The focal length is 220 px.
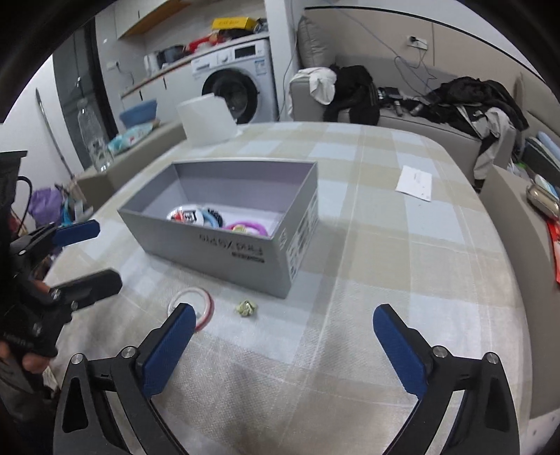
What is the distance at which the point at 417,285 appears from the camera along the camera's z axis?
15.3 cm

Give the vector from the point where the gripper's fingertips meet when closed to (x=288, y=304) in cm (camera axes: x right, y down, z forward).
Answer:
(0.0, 1.0, 2.8)

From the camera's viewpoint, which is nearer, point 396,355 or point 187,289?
point 396,355

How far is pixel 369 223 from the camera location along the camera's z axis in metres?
0.21

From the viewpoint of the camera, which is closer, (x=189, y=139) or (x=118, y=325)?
(x=118, y=325)

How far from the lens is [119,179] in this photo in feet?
1.33

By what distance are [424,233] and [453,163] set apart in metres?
0.25

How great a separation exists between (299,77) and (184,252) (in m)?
1.17

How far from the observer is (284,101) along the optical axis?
1.18 meters

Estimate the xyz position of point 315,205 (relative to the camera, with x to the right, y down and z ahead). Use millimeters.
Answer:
(27, -35, 197)

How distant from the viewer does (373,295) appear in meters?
0.15

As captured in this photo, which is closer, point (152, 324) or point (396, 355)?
point (396, 355)

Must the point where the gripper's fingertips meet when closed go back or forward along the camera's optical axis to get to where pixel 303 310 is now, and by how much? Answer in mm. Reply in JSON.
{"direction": "forward", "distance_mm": 23}

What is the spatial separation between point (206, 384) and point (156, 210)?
20.0 centimetres

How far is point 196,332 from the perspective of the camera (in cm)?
14.5

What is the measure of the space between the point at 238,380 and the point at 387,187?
0.27 meters

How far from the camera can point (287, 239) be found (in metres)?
0.14

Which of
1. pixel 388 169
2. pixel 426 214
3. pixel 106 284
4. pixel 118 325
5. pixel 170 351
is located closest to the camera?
pixel 170 351

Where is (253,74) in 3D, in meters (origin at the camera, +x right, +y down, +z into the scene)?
(-0.210, -1.067, 1.042)

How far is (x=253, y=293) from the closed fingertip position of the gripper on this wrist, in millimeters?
46

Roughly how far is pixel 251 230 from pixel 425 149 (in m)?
0.39

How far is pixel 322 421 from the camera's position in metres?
0.10

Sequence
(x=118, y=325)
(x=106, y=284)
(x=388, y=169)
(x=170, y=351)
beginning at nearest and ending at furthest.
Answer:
(x=170, y=351) < (x=106, y=284) < (x=118, y=325) < (x=388, y=169)

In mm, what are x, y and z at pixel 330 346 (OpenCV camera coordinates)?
(30, 69, 131)

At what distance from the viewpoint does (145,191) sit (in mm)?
201

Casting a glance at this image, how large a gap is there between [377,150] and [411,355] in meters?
0.36

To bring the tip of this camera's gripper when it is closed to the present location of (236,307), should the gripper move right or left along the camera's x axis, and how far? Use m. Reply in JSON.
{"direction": "left", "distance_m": 0.039}
